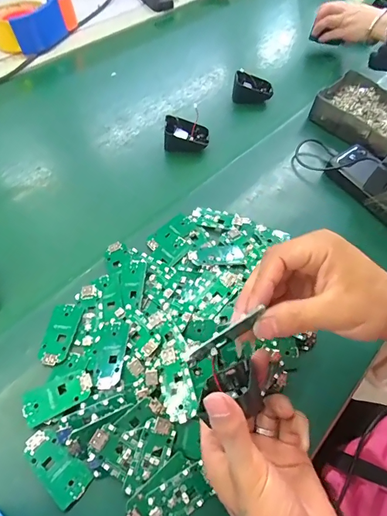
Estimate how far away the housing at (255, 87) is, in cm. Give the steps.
Endpoints: (232, 91), (273, 91)
Real size ≈ 7.1 cm
Size in the image = 273 - 232 = 41 px
Focal length ≈ 360 px
Depth = focal length × real size / size in the image = 360 × 7.1 / 41 = 62.3 cm
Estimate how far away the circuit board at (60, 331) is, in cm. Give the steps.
Endpoints: (72, 304), (49, 367)
Real size ≈ 6.9 cm
Size in the image = √((72 - 49)² + (367 - 304)²) = 67 px
Depth = focal length × real size / size in the image = 360 × 6.9 / 67 = 37.1 cm
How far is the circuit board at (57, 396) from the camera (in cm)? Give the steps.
Endpoints: (23, 415), (90, 377)
Real size ≈ 7.2 cm
Size in the image = √((90 - 23)² + (415 - 377)²) = 77 px
Depth = focal length × real size / size in the image = 360 × 7.2 / 77 = 33.7 cm
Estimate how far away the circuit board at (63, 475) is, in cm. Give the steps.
Endpoints: (27, 440), (82, 495)
Real size ≈ 6.7 cm
Size in the image = √((82 - 27)² + (495 - 440)²) = 78 px
Depth = focal length × real size / size in the image = 360 × 6.7 / 78 = 30.9 cm
